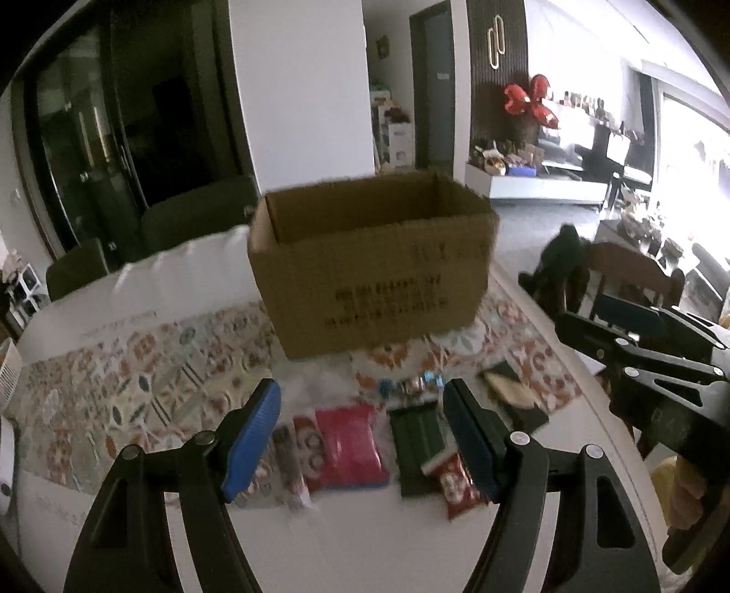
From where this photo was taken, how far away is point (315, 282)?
24.1 centimetres
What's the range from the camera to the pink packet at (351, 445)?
22.3 centimetres
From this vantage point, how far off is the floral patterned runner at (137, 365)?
32.0 centimetres
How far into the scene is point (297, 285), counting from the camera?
23.9 centimetres
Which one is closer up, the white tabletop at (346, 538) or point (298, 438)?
the white tabletop at (346, 538)
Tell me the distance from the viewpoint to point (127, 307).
43.0 centimetres
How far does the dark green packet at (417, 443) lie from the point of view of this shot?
22.7 centimetres
